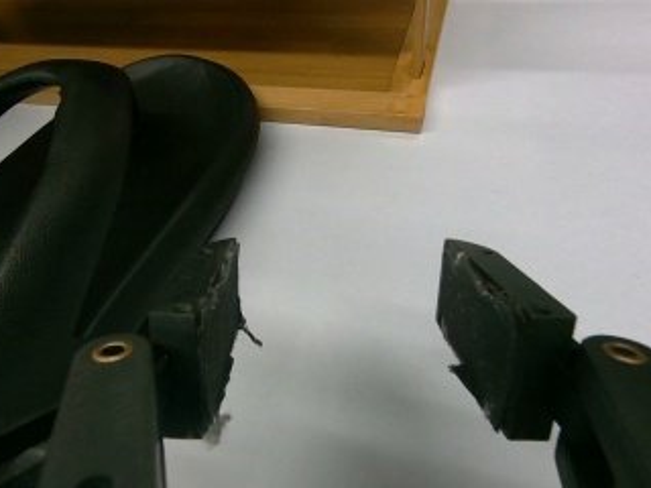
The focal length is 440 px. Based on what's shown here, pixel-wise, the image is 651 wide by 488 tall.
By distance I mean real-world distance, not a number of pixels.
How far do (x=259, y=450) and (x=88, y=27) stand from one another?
0.352m

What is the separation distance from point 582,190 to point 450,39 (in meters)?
0.141

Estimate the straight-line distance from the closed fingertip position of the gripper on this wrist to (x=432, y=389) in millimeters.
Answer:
58

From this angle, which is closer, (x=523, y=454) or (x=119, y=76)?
(x=523, y=454)

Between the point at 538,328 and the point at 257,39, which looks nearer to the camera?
the point at 538,328

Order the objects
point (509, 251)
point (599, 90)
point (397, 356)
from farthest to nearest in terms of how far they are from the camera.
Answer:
point (599, 90) → point (509, 251) → point (397, 356)

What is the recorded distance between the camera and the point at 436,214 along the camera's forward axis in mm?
189

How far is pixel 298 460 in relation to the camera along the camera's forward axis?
13.2cm

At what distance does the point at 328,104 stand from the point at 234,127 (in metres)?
0.054

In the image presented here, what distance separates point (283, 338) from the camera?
157 millimetres

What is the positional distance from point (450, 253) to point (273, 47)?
0.234 meters

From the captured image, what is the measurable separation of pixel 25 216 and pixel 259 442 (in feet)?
0.323

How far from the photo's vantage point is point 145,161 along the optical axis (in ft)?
0.630

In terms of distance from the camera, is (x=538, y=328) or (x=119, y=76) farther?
(x=119, y=76)

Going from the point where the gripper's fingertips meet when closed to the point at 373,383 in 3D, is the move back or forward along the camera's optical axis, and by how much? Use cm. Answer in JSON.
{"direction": "forward", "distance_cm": 3.2}

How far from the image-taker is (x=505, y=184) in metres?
0.197

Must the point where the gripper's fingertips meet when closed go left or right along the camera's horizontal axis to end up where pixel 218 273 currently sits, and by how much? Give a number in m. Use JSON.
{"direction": "left", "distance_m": 0.024}

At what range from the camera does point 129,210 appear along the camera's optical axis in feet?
0.555

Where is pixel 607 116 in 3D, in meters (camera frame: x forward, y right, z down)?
(0.220, 0.136, -0.062)

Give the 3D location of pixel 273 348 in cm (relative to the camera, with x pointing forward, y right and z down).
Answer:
(15.5, -1.8, 3.7)

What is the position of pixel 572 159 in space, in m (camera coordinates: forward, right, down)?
(0.203, 0.110, -0.038)

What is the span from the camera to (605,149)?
20.6 cm

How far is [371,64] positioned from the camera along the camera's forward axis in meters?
0.259

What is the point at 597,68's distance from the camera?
24.7 centimetres

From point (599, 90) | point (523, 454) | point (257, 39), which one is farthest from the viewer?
point (257, 39)

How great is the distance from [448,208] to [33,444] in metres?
0.166

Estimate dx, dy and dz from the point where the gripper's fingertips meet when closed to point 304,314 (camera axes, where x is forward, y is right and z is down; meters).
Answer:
(0.051, -0.011, 0.019)
